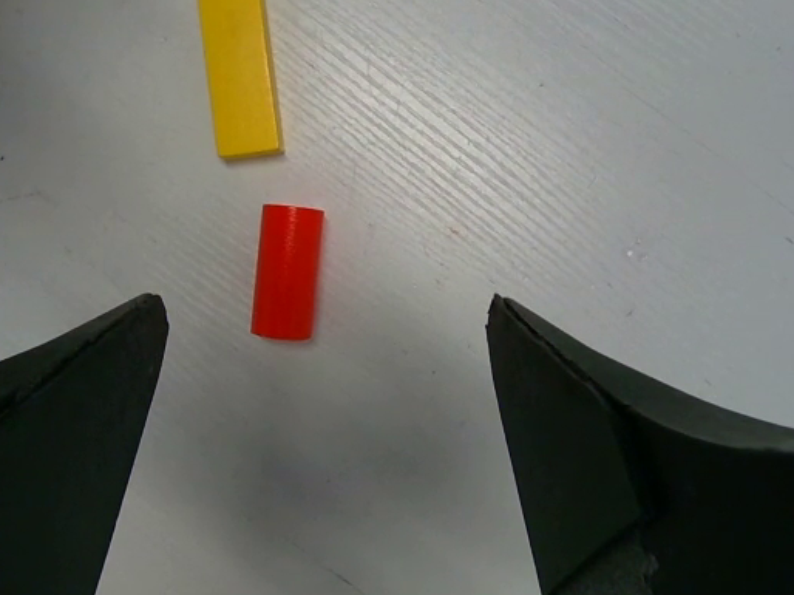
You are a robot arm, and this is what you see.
Tell me how wide the red cylinder at (x=286, y=271) is. about 2.4 centimeters
Depth reading at the red cylinder at (x=286, y=271)? about 22.9 centimeters
What size is the red cylinder at (x=286, y=271) along its longest edge? about 5.0 centimeters
How far away does the flat yellow plank at (x=240, y=57) sit from the point where this was shot? about 23.6 centimeters
